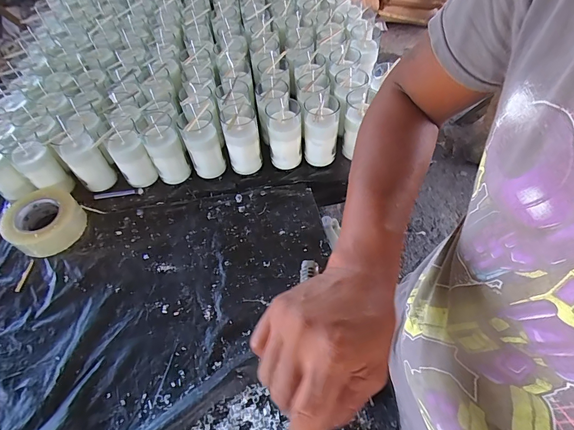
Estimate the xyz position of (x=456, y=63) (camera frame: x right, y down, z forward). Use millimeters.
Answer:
(135, -122, 275)

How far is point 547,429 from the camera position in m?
0.224

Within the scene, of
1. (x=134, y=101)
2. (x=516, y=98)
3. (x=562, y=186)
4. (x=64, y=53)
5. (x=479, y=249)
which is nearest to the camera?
(x=562, y=186)

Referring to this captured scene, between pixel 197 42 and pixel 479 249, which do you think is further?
pixel 197 42

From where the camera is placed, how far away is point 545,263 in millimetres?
222

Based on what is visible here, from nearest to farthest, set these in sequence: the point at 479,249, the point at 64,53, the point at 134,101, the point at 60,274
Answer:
the point at 479,249 → the point at 60,274 → the point at 134,101 → the point at 64,53

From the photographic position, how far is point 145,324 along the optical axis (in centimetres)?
55.9

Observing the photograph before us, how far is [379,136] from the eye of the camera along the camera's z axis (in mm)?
335

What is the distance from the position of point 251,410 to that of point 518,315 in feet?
1.251

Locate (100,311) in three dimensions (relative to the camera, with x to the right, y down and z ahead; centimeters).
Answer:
(-31.0, 16.1, 57.2)

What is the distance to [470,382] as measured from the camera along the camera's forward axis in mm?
266

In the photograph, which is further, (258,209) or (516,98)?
(258,209)

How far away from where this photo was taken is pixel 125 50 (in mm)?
777

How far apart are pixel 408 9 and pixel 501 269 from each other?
2.644 metres

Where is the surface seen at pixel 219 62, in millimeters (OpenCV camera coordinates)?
(-145, -326, 736)

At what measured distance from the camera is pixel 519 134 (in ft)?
0.748

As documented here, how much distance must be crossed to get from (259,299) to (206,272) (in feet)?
0.356

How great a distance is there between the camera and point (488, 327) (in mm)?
260

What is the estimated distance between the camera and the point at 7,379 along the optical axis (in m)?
0.515

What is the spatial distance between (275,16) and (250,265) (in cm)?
64.3

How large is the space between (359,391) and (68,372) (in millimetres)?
497

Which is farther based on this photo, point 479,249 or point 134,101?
point 134,101

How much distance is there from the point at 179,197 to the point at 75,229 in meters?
0.198
